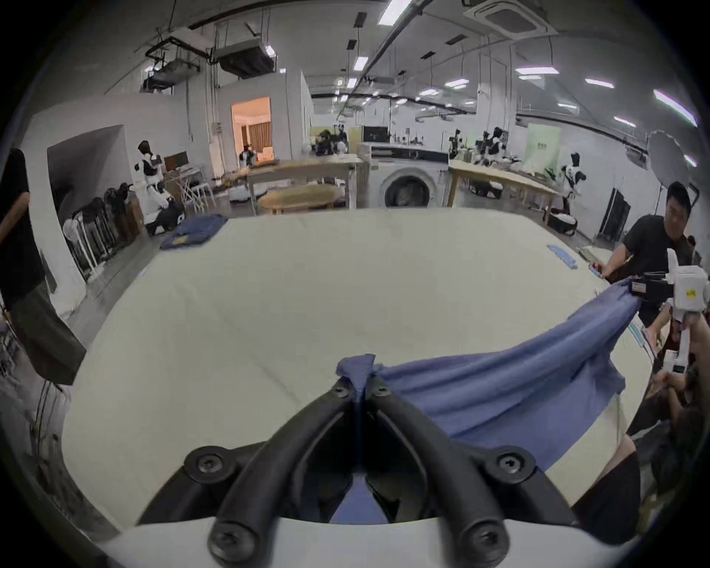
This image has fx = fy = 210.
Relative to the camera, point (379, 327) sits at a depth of 38 centimeters.
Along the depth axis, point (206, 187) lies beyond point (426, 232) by 218 centimeters.
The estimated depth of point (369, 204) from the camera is 140 centimeters.
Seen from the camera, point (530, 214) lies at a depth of 311 centimeters.
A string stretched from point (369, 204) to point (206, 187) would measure 335 centimeters.
